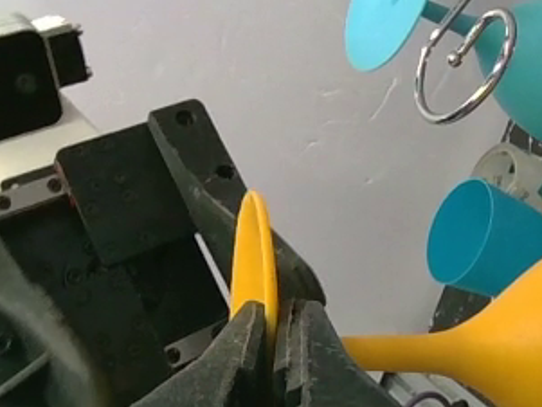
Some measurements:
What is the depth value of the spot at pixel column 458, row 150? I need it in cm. Around 84.6 centimetres.
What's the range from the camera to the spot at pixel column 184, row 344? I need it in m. Around 0.254 metres.
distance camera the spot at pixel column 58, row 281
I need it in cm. Around 24.7 centimetres.
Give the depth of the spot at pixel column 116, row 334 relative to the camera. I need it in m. Around 0.244 metres.
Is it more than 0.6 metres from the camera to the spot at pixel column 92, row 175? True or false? False.
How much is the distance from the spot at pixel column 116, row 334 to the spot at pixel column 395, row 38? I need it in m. Around 0.175 metres.
